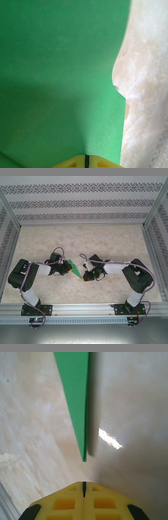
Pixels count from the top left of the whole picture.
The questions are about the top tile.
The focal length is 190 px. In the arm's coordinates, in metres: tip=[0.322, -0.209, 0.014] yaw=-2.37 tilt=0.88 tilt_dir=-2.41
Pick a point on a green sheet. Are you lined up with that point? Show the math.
Green sheet: at (32, 63)
Where the gripper would land if lowered straight down: (82, 162)
Offset right in the picture: about -0.021 m
Offset up in the picture: about 0.058 m
Picture right, in the arm's axes = (cos(yaw), sin(yaw)) = (cos(-2.37), sin(-2.37)) = (-0.717, -0.697)
Picture up, in the arm's axes = (-sin(yaw), cos(yaw)) = (0.697, -0.717)
Move = offset right * picture right + offset up * picture up = -0.021 * (-0.717, -0.697) + 0.058 * (0.697, -0.717) = (0.055, -0.027) m
New position = tip + move = (0.322, -0.209) + (0.055, -0.027) = (0.377, -0.236) m
Distance to move = sqrt(0.055^2 + (-0.027)^2) = 0.061 m
Lined up (within 0.02 m)? 0.061 >= 0.02, so no
